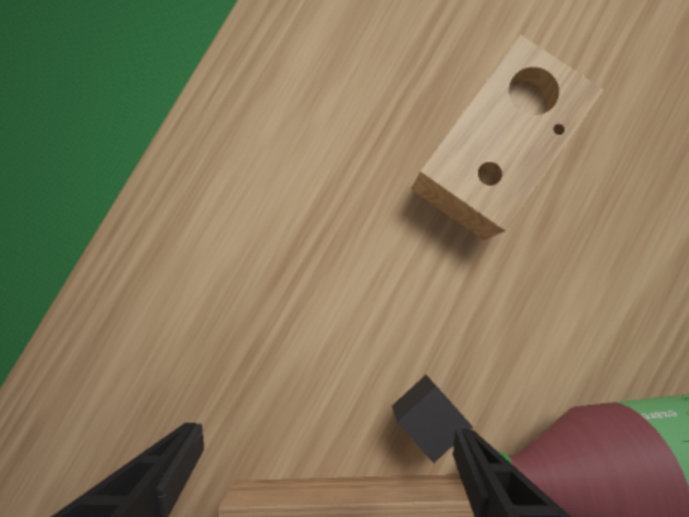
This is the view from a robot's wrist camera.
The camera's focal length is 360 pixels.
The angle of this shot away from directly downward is 6°.
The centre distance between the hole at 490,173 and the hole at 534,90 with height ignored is 0.059 m.
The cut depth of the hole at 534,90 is 0.015 m.
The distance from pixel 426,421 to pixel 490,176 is 0.156 m.
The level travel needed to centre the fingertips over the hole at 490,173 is 0.151 m.
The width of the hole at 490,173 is 0.015 m.
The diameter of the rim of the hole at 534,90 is 0.031 m.
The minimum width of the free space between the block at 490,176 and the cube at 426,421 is 0.099 m.
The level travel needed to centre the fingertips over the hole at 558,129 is 0.199 m.
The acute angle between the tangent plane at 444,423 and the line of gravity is 90°.
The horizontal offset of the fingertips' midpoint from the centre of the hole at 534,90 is 0.210 m.
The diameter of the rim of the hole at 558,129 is 0.007 m.
